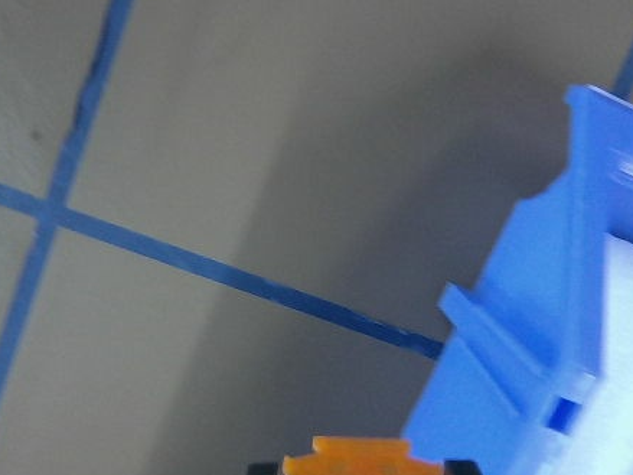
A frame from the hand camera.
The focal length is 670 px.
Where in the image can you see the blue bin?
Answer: <522, 386>
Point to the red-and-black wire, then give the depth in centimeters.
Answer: I can't see the red-and-black wire here.
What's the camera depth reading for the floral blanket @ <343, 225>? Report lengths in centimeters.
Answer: I can't find the floral blanket in this picture.
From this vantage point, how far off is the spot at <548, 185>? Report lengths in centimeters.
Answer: about 33.3 centimetres
